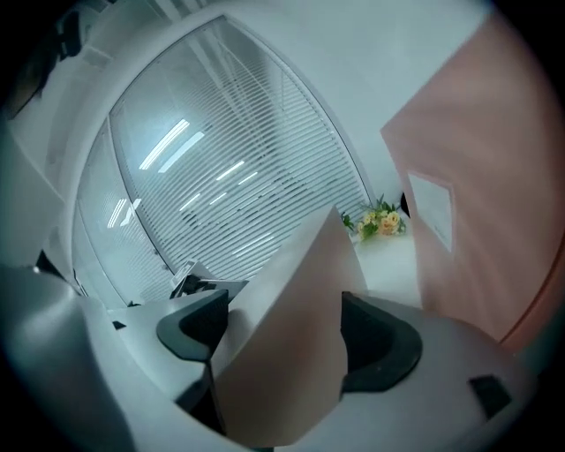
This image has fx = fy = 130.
The surface at x=380, y=169 is at a depth of 47.7 cm.
Seen from the camera, the surface at x=336, y=122 lies at a depth of 43.8 cm.
The surface at x=336, y=122 and the surface at x=286, y=153 sit about 24.6 cm from each other.
The segment joining the surface at x=290, y=234 and the surface at x=380, y=169 has a length of 49.3 cm.
